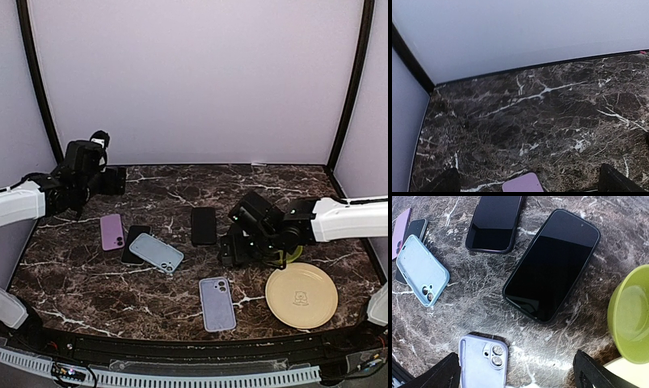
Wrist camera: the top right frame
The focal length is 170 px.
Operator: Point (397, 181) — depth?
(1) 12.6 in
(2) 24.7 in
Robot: 1
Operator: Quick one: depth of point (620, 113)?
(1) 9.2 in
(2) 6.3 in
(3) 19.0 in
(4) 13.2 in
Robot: 4
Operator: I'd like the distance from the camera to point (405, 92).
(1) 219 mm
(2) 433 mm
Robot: 2
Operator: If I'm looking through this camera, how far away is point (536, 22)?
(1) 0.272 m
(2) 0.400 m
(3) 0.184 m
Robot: 2
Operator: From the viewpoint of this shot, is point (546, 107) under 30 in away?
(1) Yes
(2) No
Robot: 1
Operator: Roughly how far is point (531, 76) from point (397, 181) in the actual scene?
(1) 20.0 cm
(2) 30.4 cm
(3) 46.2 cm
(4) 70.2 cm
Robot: 3
